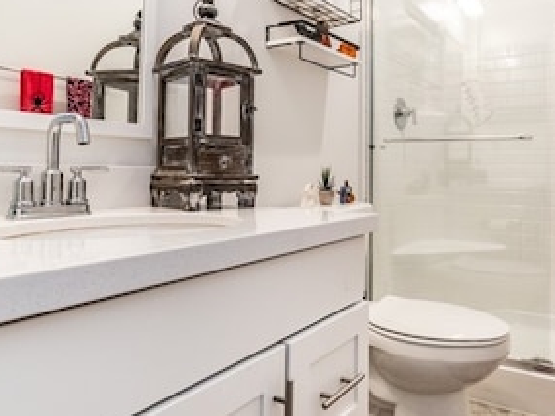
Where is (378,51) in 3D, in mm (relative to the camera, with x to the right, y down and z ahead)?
(466, -710, 2043)

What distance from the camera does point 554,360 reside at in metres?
1.71

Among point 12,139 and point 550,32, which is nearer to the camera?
point 12,139

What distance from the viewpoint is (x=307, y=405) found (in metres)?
0.91

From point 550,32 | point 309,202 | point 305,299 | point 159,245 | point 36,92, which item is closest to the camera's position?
point 159,245

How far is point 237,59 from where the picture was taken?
1449 mm

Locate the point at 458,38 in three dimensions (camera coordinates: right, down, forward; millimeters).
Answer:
(902, -845, 2153)

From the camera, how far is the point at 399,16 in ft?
6.78

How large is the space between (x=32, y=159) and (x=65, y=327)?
0.61 m

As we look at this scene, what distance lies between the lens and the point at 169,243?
704mm

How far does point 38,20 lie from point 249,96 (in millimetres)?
500

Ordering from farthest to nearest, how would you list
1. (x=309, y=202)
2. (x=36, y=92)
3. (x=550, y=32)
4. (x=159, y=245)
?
(x=550, y=32) > (x=309, y=202) > (x=36, y=92) > (x=159, y=245)

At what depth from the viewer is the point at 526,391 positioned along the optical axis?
64.8 inches

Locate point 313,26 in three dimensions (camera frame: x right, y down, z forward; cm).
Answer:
(13, -60, 153)

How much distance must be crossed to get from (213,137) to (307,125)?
1.91 ft

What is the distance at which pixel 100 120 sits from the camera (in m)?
1.16

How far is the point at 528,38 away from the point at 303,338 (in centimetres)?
196

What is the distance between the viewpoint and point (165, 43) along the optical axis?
122 centimetres

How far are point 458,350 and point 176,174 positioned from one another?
2.82 ft

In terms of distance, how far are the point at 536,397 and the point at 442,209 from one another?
0.87 meters

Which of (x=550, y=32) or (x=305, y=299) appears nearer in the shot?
(x=305, y=299)

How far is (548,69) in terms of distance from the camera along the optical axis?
2.06 m

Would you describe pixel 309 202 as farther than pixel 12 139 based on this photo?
Yes
